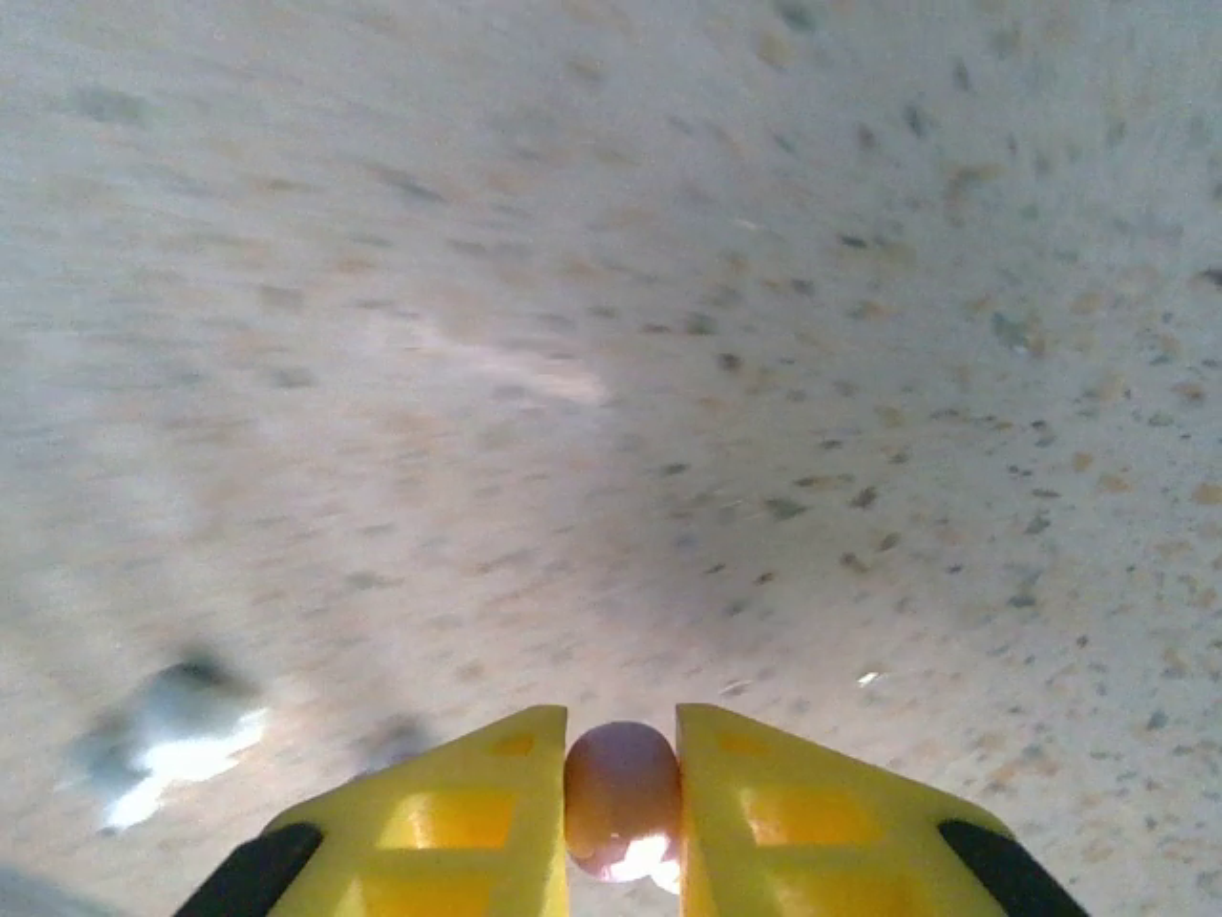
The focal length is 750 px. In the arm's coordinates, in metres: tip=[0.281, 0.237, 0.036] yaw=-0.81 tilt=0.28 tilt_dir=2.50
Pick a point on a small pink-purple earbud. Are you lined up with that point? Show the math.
Small pink-purple earbud: pixel (623, 799)
Where the gripper would land: (624, 743)
Error right in the image ~ 0.003 m
Error up in the image ~ 0.006 m, ignoring height (the point only appears below the landing spot because of the viewpoint)
Image right, in the arm's axes = (cos(yaw), sin(yaw)) = (cos(-0.81), sin(-0.81)) = (0.689, -0.724)
Image up, in the arm's axes = (-sin(yaw), cos(yaw)) = (0.724, 0.689)
Move = error right * image right + error up * image up = 0.003 * (0.689, -0.724) + 0.006 * (0.724, 0.689) = (0.006, 0.002) m
Target = tip + move = (0.281, 0.237) + (0.006, 0.002) = (0.287, 0.239) m
Distance to move = sqrt(0.006**2 + 0.002**2) = 0.006 m
Lined up (within 0.02 m)? 0.006 < 0.02, so yes
